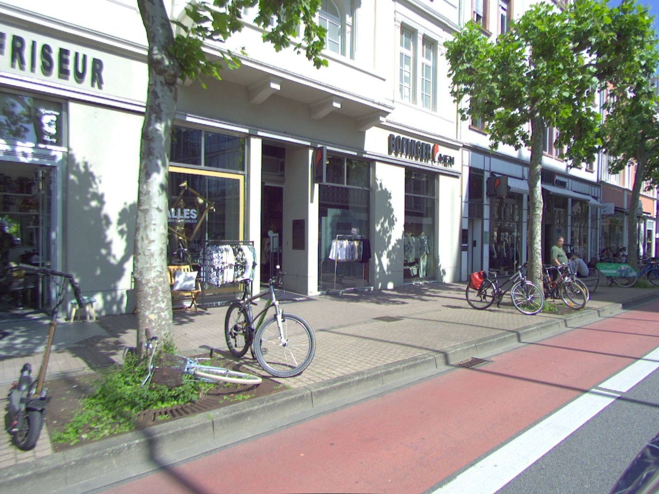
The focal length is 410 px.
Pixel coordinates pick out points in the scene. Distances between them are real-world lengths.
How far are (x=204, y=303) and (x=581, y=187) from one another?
23.3 metres

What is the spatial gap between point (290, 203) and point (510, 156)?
1149 centimetres

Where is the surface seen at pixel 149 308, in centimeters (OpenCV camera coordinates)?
(-359, 118, 822)

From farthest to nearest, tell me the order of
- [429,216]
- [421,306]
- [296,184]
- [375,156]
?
[429,216], [375,156], [296,184], [421,306]

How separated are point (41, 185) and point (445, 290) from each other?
10440 mm

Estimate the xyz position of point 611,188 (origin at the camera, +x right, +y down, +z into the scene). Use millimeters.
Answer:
(19315, -3869, 27865)

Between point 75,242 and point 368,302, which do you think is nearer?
point 75,242

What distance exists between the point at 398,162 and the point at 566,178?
45.7 feet

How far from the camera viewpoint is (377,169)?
40.9 ft

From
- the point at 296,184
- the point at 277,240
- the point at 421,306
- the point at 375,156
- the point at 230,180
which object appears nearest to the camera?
the point at 421,306

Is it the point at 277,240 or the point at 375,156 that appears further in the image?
the point at 277,240

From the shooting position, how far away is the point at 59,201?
7342mm

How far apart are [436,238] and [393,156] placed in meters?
3.60

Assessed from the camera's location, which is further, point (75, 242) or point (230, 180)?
point (230, 180)

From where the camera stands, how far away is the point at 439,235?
48.2 ft

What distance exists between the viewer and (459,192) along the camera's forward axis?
15.4 meters

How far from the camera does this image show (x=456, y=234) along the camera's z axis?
15.3m

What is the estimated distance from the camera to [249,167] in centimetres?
965

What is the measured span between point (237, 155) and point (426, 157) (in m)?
6.96

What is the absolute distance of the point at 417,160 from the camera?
1373cm

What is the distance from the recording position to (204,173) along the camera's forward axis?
9.01 meters

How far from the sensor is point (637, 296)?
461 inches

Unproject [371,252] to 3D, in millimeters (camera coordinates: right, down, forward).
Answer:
(1209, 157, 11697)
